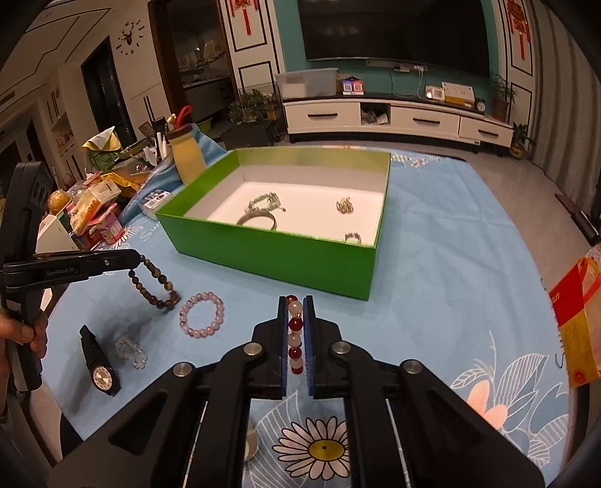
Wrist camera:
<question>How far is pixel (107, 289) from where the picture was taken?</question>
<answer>27.3 centimetres</answer>
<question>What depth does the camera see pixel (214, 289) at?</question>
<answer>25.1 centimetres</answer>
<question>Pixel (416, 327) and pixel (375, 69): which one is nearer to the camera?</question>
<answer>pixel (416, 327)</answer>
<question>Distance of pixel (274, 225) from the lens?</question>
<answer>31.2 centimetres</answer>
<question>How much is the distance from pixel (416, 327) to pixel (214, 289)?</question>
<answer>21.7 centimetres</answer>
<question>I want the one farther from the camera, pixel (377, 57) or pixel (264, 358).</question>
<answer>pixel (377, 57)</answer>
